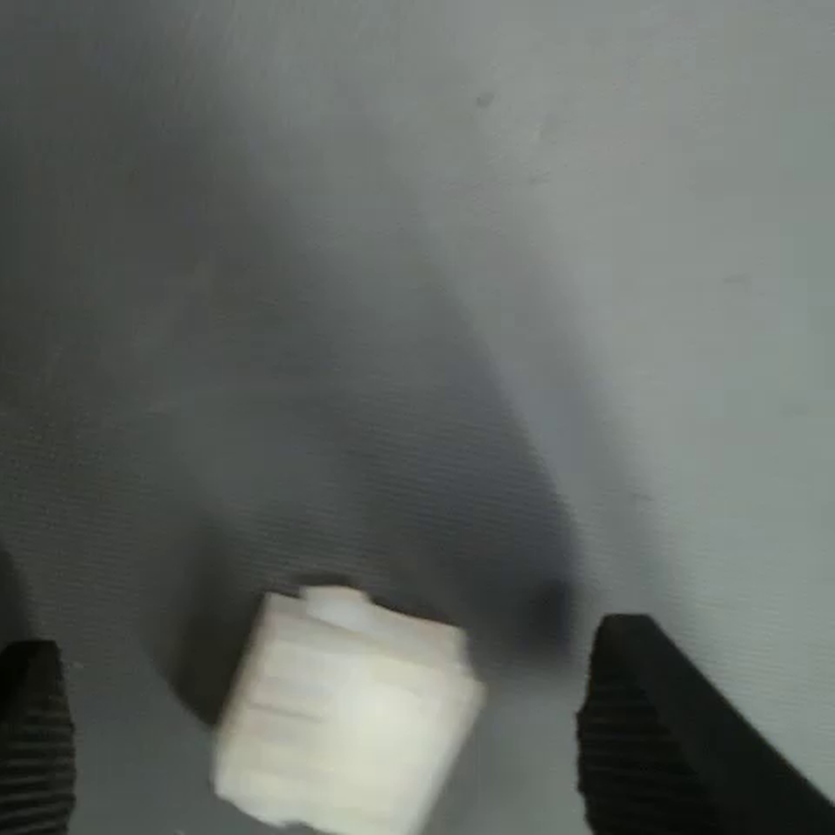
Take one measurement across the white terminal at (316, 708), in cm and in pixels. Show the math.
Actual span ≈ 2.6 cm
Endpoints: (237, 680), (454, 759)
Apparent span = √((454 − 237)² + (759 − 680)²) = 231 px
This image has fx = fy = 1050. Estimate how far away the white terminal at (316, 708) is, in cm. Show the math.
Depth = focal length × actual span / apparent span = 1050 × 2.6 / 231 = 11.8 cm
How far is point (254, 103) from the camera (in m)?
0.101
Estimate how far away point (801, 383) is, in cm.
11.3
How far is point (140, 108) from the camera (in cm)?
10.1
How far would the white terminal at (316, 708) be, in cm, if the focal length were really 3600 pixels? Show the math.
Depth = focal length × actual span / apparent span = 3600 × 2.6 / 231 = 40.5 cm
